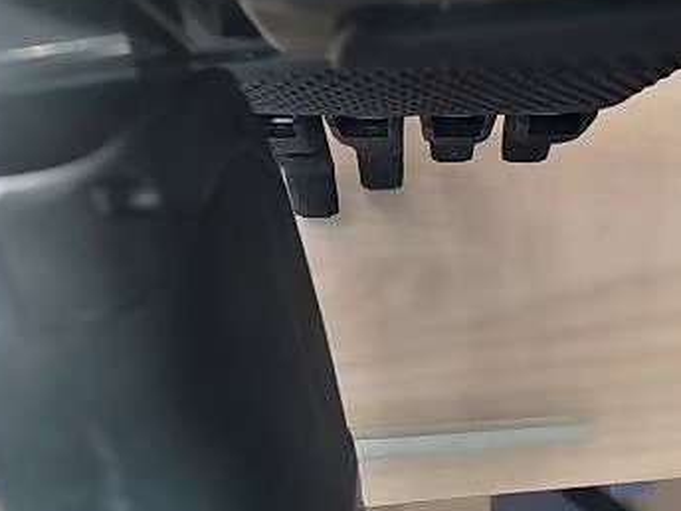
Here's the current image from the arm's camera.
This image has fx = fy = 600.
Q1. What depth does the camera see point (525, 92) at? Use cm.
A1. 7.2

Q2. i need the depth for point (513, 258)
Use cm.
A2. 23.4

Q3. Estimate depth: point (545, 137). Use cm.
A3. 13.1

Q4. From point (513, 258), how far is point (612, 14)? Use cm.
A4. 18.7

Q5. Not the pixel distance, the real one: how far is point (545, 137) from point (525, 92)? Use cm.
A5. 6.4

